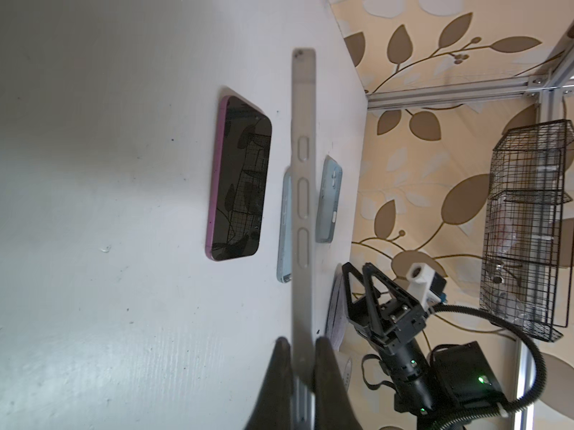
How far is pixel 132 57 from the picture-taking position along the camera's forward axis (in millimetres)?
162

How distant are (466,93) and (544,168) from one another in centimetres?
24.4

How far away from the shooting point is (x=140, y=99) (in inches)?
6.57

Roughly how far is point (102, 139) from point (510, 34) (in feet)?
2.185

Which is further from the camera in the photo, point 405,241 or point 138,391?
point 405,241

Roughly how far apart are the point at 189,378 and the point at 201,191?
0.529ft

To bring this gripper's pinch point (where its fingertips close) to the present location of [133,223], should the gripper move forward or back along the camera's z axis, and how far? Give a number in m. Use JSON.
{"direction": "forward", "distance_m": 0.077}

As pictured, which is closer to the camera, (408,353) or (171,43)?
(171,43)

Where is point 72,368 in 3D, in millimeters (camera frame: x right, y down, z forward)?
(-127, 86, 152)

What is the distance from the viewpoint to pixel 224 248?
239 millimetres

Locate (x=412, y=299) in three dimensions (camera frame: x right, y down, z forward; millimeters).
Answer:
(162, 101, 297)

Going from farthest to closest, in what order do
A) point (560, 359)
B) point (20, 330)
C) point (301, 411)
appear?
point (560, 359) → point (20, 330) → point (301, 411)

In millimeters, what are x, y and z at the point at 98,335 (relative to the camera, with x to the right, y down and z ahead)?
(-119, 72, 162)

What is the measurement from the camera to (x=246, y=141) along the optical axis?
0.813 ft

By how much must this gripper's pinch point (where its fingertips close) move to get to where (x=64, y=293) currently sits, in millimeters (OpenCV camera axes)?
(-132, -9, 51)

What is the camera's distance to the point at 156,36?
0.174m

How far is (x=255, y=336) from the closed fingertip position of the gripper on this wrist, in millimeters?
240

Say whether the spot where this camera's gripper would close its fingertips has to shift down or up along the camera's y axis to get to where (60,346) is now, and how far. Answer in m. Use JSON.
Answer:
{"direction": "down", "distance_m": 0.020}

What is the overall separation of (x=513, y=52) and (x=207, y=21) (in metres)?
0.619

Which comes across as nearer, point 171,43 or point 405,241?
point 171,43

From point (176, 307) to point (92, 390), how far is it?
64 millimetres

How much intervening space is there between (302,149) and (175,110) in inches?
6.14

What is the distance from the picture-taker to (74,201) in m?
0.145

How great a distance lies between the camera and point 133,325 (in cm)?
17.9

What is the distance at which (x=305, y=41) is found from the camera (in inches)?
13.59

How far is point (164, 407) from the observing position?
208 mm

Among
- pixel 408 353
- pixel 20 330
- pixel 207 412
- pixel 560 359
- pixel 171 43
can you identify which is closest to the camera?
pixel 20 330
